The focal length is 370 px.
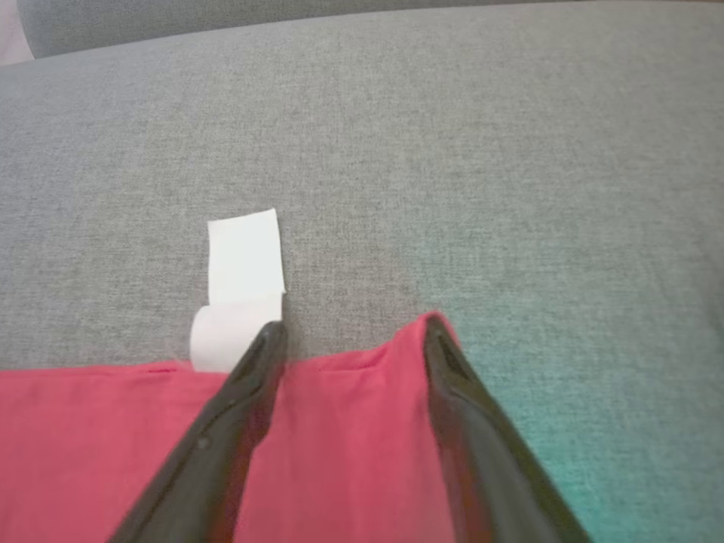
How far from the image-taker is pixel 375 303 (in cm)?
11.9

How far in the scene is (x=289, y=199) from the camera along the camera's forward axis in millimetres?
139

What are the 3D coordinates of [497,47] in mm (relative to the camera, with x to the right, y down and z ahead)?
(64, -106, 184)

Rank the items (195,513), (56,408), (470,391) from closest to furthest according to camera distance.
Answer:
(195,513), (470,391), (56,408)

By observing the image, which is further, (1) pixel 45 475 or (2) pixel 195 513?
(1) pixel 45 475

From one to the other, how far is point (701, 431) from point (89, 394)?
178 millimetres

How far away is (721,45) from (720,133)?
2.95 inches

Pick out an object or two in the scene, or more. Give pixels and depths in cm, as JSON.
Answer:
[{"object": "white label tag", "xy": [240, 287], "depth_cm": 12.2}, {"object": "red corner cloth", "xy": [345, 423], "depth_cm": 9.9}]

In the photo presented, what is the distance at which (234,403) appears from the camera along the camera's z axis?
7.8 cm

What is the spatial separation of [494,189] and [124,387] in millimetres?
139

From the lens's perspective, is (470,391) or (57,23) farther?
(57,23)

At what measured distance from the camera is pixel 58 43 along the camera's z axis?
14.03 inches

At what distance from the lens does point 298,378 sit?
0.346 ft

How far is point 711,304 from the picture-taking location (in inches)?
4.56

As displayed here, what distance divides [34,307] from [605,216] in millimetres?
202

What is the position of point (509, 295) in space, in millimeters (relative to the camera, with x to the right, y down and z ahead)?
(47, 8, 119)

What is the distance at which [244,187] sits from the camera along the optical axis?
0.143 m

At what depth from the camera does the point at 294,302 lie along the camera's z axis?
120 mm
